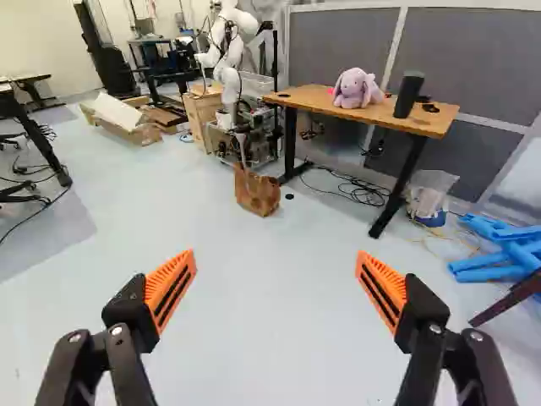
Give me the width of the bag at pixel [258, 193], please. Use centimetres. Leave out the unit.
36
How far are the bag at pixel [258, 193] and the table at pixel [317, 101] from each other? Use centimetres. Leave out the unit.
68
